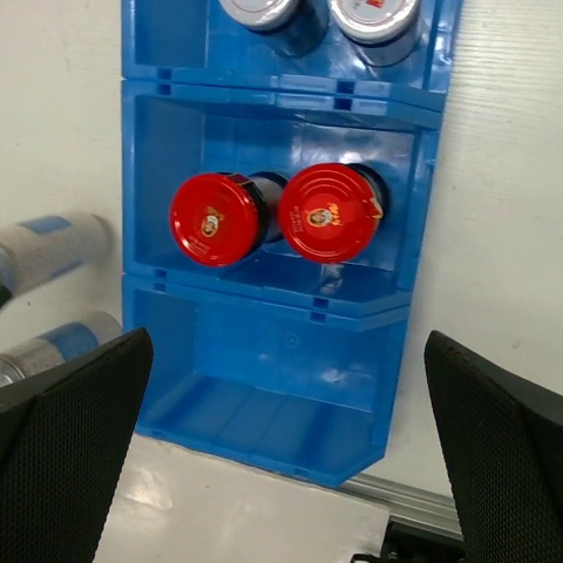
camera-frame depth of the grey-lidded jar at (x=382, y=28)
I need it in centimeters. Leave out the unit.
30.1
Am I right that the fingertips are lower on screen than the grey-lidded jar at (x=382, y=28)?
yes
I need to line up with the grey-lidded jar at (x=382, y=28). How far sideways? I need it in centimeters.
right by 5.5
